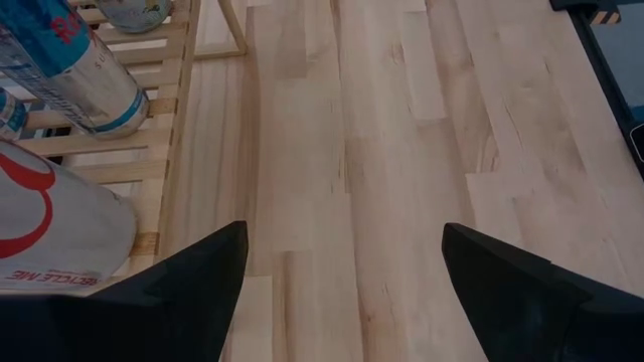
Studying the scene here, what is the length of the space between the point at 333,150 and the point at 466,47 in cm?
24.6

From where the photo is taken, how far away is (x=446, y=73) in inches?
17.48

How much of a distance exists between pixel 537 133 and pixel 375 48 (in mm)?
242

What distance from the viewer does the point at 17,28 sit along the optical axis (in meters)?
0.159

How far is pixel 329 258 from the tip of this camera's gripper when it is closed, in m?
0.263

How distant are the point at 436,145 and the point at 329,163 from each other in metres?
0.135

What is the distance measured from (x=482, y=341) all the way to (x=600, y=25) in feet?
1.876

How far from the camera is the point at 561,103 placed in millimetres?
417

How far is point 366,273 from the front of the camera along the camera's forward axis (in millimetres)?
356

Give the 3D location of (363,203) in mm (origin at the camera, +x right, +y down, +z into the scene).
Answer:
(47, 23, 385)

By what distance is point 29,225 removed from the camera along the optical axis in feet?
0.447

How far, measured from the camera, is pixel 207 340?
0.249 ft

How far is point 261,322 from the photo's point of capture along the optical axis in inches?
13.56

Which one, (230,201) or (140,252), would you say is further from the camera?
(230,201)

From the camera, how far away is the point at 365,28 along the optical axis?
1.583 feet

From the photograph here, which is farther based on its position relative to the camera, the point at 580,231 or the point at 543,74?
the point at 543,74

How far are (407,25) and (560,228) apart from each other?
1.115 feet

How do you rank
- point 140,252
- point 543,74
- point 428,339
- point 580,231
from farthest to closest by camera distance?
1. point 543,74
2. point 580,231
3. point 428,339
4. point 140,252

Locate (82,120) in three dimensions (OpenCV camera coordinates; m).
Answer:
(-0.163, -0.043, 0.216)

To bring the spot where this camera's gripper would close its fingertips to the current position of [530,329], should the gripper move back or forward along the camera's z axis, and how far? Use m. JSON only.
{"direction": "back", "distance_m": 0.039}

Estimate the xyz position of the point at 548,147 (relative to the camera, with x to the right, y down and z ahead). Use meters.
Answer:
(0.275, -0.045, 0.396)

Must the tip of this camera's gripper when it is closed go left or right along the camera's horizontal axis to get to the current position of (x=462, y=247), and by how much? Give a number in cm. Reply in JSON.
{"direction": "right", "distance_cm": 3.1}

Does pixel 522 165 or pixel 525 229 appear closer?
pixel 525 229

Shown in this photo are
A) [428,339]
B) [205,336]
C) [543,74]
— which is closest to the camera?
[205,336]

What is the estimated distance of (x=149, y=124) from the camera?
245 millimetres

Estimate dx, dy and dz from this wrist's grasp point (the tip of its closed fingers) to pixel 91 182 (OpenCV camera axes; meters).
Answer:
(-0.143, -0.020, 0.074)

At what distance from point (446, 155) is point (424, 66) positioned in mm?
137
